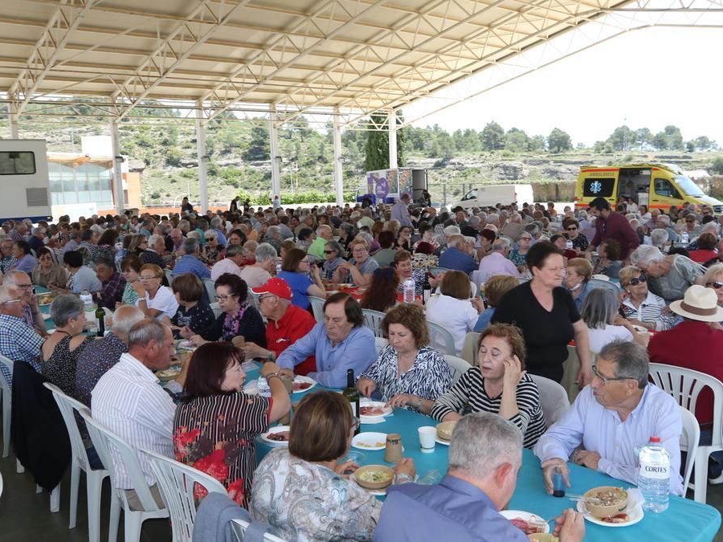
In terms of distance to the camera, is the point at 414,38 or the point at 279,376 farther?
the point at 414,38

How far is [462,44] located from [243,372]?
733 inches

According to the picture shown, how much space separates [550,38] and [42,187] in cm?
1513

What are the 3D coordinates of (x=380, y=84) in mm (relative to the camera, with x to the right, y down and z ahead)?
(679, -6633, 22709)

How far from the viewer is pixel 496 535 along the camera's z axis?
147 cm

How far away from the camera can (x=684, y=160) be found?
45.8 metres

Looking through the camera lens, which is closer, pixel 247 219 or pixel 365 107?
pixel 247 219

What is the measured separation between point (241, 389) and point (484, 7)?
15801 mm

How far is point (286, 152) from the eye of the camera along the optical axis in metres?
46.6

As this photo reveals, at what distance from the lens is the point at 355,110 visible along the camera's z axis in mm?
26787

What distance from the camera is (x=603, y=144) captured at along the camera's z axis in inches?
1908

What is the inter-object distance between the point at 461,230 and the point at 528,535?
8.59 m

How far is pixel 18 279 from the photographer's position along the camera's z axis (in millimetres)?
4885

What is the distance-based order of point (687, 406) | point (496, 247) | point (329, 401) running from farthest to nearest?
point (496, 247) → point (687, 406) → point (329, 401)

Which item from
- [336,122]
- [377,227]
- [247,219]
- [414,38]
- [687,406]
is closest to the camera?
[687,406]

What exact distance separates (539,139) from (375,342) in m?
48.5

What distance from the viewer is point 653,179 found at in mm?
17640

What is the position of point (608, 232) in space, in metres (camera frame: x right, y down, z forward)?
(3.08, -0.48, 7.87)

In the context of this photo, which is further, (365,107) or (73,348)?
(365,107)

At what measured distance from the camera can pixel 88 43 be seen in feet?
50.2

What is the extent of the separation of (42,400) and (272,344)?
4.68 ft

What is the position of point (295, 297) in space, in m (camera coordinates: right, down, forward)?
(-0.59, 0.24, 5.77)

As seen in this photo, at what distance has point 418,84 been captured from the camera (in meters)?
23.8
